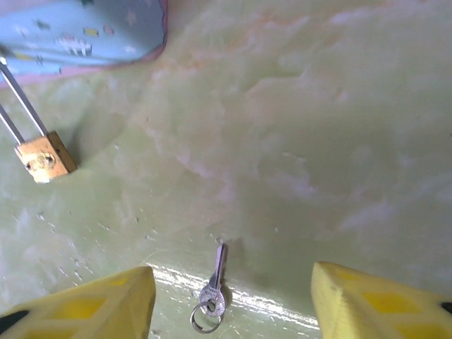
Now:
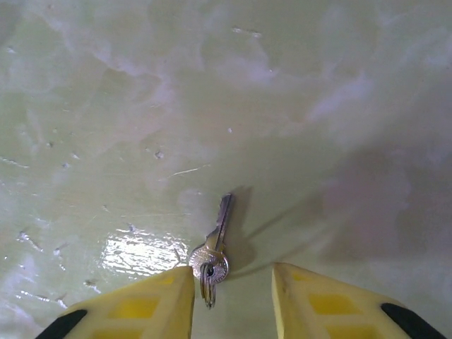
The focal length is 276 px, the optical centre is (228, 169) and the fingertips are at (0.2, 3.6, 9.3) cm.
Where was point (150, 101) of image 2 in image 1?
[215, 198]
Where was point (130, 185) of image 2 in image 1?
[195, 260]
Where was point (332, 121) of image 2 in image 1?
[358, 233]
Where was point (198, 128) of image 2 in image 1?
[251, 224]
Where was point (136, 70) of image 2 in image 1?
[207, 174]
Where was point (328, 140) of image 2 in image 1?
[355, 249]
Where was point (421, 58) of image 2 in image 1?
[434, 194]
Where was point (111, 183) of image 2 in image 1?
[180, 257]
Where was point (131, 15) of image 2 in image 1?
[207, 133]
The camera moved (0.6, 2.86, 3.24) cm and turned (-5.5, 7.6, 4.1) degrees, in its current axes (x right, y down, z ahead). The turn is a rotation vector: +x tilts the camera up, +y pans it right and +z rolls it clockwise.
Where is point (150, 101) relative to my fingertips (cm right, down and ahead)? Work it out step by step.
Match in image 1: (215, 198)
Lens distortion: small
With the camera's turn undone = (215, 198) rotated by (5.5, -7.6, -4.1) degrees = (179, 174)
Parallax in y = 174 - 101 = 73 px
Pixels from centre = 174 - 169 = 5 px
Depth = (focal length * move down - pixels from centre * move ahead) / parallax = (276 * 2.86 - 5 * 3.24) / 73 = (789.36 - 16.2) / 73 = 773.16 / 73 = 10.6 cm
Right of the camera = (x - centre x) * depth / focal length = (150 - 228) * 10.6 / 276 = -3.0 cm
Down from the camera = (y - centre y) * depth / focal length = (101 - 169) * 10.6 / 276 = -2.6 cm
Offset = (right, down, depth) - fingertips = (-3.0, -2.6, 10.6) - (0.2, 3.6, 9.3) = (-3.2, -6.2, 1.3) cm
Between the fingers? no
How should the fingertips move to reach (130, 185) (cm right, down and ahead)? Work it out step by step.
Match in image 1: (195, 260)
Lens distortion: small
With the camera's turn undone = (195, 260) rotated by (5.5, -7.6, -4.1) degrees = (164, 237)
Parallax in y = 237 - 185 = 52 px
Pixels from centre = 237 - 169 = 68 px
Depth = (focal length * move down - pixels from centre * move ahead) / parallax = (276 * 2.86 - 68 * 3.24) / 52 = (789.36 - 220.32) / 52 = 569.04 / 52 = 10.9 cm
Right of the camera = (x - centre x) * depth / focal length = (130 - 228) * 10.9 / 276 = -3.9 cm
Down from the camera = (y - centre y) * depth / focal length = (185 - 169) * 10.9 / 276 = 0.6 cm
Offset = (right, down, depth) - fingertips = (-3.9, 0.6, 10.9) - (0.2, 3.6, 9.3) = (-4.1, -3.0, 1.6) cm
Between the fingers? no
